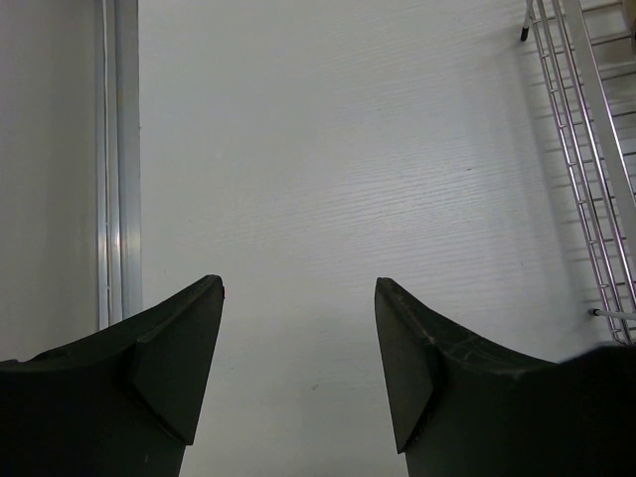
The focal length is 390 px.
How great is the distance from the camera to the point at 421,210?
1.062ft

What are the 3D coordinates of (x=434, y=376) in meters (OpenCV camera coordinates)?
(0.024, 0.026, 0.076)

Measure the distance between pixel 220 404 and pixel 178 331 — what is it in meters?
0.257

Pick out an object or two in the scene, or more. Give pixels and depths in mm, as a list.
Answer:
- bench (328, 149): 351 mm

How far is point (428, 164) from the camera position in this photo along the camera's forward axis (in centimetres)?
32.9

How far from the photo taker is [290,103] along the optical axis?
1.204 feet

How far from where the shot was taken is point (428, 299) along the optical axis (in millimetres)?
310

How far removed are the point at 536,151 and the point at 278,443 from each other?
315 mm

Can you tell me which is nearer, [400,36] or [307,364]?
[307,364]

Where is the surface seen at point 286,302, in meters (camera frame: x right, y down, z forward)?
(-0.020, 0.052, 0.334)

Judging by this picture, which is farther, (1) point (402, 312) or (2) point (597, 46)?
(2) point (597, 46)

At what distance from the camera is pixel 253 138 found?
369 millimetres

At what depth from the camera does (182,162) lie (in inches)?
15.00

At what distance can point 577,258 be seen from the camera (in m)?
0.292

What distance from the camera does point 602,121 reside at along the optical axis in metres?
0.205

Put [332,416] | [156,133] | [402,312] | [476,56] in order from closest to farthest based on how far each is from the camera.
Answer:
[402,312] → [332,416] → [476,56] → [156,133]

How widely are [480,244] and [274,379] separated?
20.0 centimetres

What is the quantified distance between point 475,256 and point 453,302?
0.132 ft
